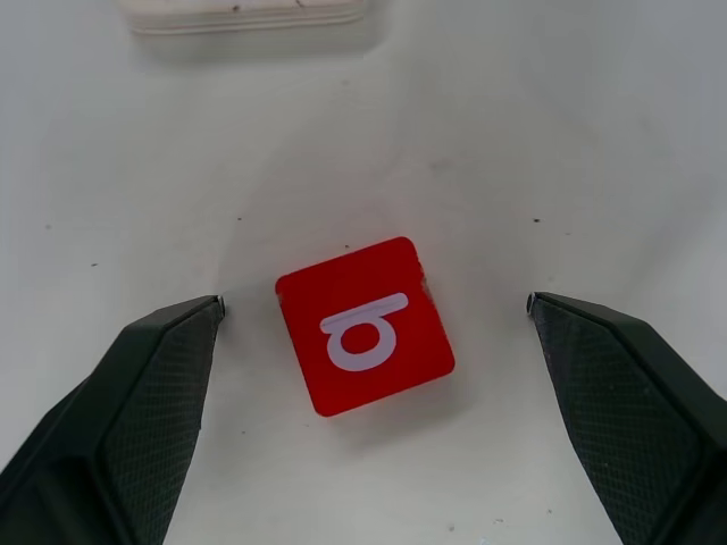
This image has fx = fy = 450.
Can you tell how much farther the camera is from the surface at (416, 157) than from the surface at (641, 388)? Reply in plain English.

With the surface at (641, 388) set to zero depth, the surface at (416, 157) sits at 4.7 cm.

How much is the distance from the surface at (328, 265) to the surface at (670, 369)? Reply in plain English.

The distance of the surface at (328, 265) from the surface at (670, 369) is about 6.3 cm.

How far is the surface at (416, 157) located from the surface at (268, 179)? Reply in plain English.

A string stretched from the surface at (416, 157) to the surface at (268, 179) would measure 3.7 cm.

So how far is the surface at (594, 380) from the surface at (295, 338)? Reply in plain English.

As the crow flies, the surface at (594, 380) to the surface at (295, 338) is 5.7 cm.

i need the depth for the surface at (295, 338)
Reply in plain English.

Measured from the camera, the surface at (295, 338) is 9.5 cm away.

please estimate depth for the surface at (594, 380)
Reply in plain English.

Relative to the camera, the surface at (594, 380) sits at a depth of 7.6 cm.

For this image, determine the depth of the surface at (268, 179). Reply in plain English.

The image puts the surface at (268, 179) at a depth of 10.9 cm.

